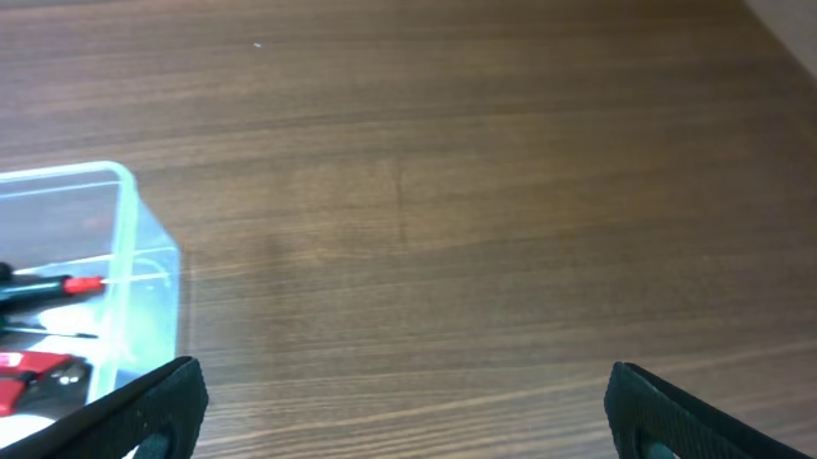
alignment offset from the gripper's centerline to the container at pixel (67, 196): left 22.4cm; down 2.3cm
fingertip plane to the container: 18.2cm
